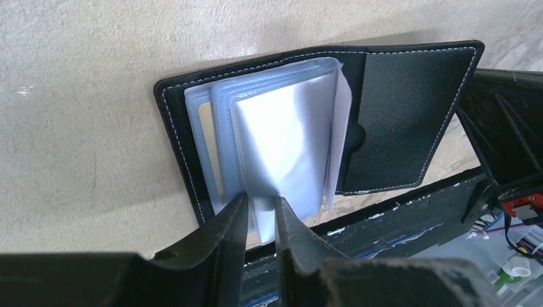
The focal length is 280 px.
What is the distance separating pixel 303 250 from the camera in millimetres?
77

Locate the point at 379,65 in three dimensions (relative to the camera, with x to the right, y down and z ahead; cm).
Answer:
(5.0, -4.4, 13.3)

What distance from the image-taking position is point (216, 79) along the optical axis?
0.385 ft

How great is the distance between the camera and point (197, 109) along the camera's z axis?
4.69 inches

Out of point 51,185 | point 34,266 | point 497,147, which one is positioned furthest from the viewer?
point 497,147

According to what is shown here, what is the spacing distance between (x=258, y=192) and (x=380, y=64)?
9.0 cm

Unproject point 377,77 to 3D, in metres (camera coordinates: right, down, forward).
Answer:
(0.051, -0.039, 0.137)

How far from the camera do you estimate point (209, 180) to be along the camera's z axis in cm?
14.2

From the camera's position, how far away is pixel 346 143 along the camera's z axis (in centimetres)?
15.9

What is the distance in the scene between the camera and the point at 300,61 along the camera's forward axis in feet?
0.419

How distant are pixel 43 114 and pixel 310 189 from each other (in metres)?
0.132

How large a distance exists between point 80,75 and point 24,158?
42mm

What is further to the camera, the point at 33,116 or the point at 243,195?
the point at 243,195

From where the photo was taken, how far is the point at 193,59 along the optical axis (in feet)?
0.371

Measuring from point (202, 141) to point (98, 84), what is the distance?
0.046 m

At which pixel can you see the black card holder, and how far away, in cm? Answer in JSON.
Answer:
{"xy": [410, 109], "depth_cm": 15.1}

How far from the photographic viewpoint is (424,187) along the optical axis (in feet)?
0.920
